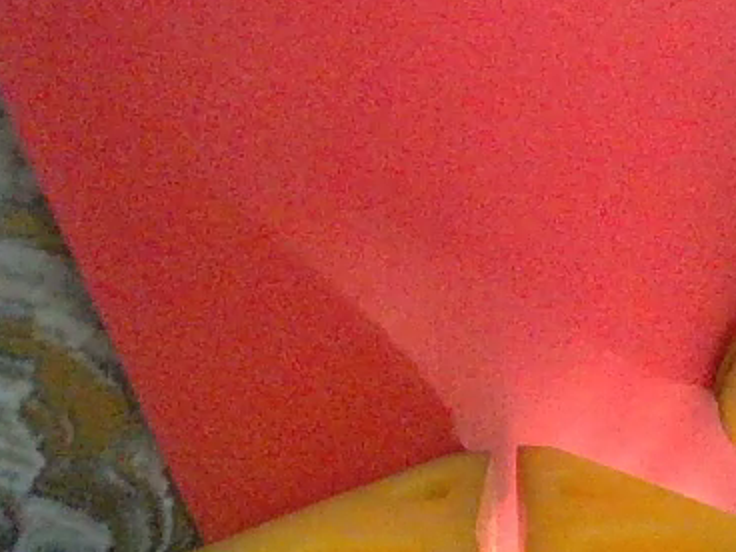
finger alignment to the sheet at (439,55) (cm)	left 0.5, up 5.3
